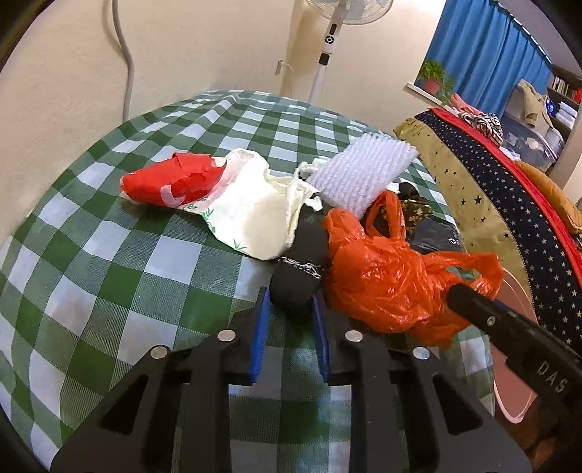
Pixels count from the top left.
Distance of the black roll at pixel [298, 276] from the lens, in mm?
119 mm

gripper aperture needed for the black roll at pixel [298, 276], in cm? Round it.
3 cm

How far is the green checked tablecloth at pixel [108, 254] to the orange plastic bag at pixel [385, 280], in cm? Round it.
17 cm

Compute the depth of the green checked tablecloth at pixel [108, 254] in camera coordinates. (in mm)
115 mm

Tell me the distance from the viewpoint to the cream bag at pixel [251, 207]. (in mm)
170 mm

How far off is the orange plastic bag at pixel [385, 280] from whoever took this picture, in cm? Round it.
11 cm

